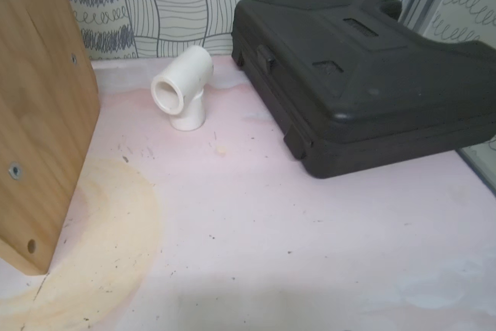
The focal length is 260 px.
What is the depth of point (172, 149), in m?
0.248
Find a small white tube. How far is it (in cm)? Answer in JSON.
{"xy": [177, 86], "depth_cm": 21.4}
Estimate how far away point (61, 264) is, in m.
0.178
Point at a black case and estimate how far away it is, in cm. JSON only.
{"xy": [375, 96], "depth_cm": 18.2}
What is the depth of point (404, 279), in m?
0.170
